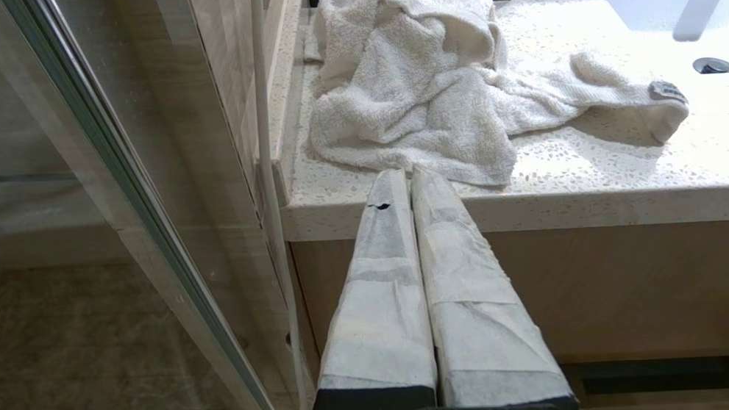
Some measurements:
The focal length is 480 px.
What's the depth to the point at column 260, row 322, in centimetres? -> 39.0 centimetres
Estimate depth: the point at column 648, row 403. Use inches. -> 26.6 inches
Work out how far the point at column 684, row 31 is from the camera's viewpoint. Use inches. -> 27.2 inches
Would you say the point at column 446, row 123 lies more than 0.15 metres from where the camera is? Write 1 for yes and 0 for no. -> 1
